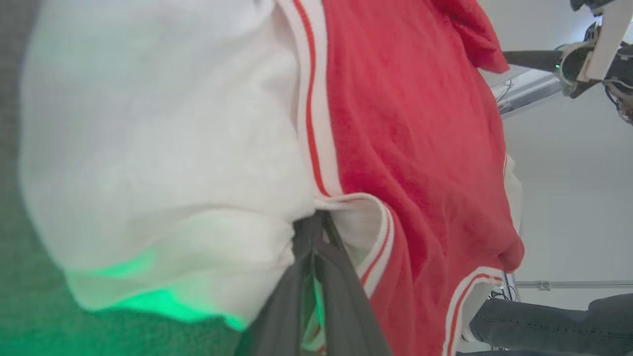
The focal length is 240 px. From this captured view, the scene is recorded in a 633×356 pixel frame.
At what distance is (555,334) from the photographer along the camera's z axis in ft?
2.092

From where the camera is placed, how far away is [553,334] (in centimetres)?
64.0

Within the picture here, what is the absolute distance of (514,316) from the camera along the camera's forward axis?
72.5 centimetres

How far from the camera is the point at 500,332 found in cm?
72.9

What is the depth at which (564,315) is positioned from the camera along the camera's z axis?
642 millimetres
